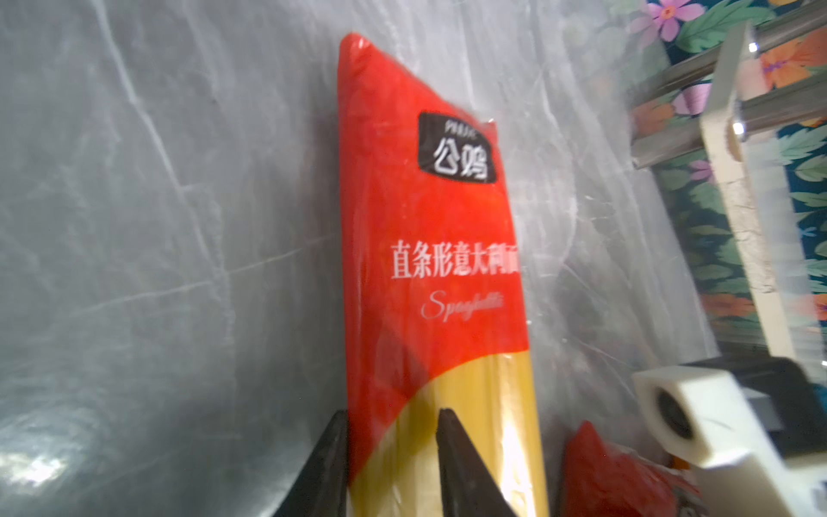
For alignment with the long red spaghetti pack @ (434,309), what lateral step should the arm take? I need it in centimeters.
1.1 cm to the right.
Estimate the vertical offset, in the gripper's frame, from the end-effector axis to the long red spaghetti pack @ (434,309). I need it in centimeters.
3.1 cm up.
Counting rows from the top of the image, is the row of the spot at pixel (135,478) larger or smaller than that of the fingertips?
Larger.
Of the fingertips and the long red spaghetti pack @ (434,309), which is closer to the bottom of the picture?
The fingertips.
